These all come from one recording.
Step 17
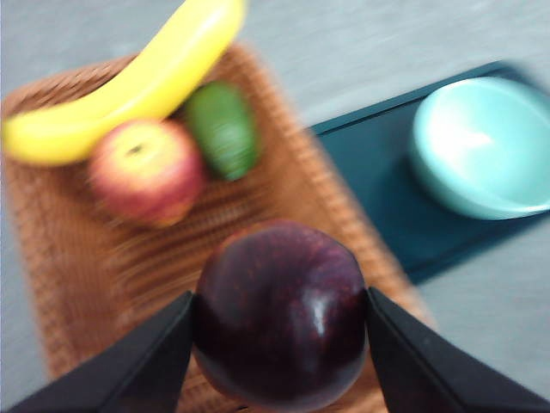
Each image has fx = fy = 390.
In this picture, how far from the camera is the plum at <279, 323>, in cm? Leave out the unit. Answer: 10.1
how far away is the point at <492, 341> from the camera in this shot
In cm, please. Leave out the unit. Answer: 29.2
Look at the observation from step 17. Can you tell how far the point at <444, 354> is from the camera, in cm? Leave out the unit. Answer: 8.2
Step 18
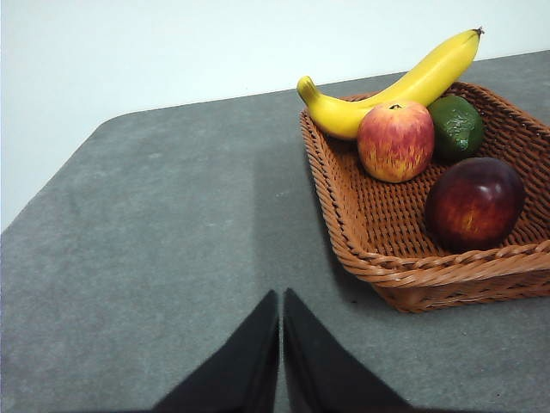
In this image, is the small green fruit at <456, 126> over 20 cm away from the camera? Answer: Yes.
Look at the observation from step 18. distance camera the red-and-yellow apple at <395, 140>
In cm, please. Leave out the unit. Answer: 34.1
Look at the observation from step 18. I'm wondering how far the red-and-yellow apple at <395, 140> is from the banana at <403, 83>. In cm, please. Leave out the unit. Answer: 10.1
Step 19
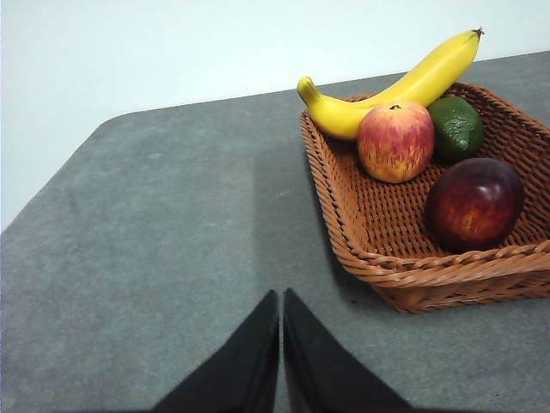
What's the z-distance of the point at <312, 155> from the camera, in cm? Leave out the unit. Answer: 33.8
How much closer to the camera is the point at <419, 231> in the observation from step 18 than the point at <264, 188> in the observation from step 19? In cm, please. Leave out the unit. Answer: 11.0
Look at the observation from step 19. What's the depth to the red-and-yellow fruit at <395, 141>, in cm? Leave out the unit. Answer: 34.2
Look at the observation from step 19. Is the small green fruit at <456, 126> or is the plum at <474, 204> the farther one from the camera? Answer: small green fruit
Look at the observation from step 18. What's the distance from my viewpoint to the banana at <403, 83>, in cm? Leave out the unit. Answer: 40.8
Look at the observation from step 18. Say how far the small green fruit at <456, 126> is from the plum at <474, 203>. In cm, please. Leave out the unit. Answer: 13.3
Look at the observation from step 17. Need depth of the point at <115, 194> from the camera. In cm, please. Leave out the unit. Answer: 25.4
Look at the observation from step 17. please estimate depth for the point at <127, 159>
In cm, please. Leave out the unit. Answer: 25.0
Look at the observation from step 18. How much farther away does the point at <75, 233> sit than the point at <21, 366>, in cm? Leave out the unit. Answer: 13.1
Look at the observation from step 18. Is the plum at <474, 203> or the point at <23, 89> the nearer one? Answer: plum at <474, 203>
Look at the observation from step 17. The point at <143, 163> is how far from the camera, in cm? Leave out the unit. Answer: 24.9
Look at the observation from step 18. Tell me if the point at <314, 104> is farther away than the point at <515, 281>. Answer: Yes.
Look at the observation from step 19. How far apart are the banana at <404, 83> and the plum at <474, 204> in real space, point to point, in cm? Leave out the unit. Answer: 19.8
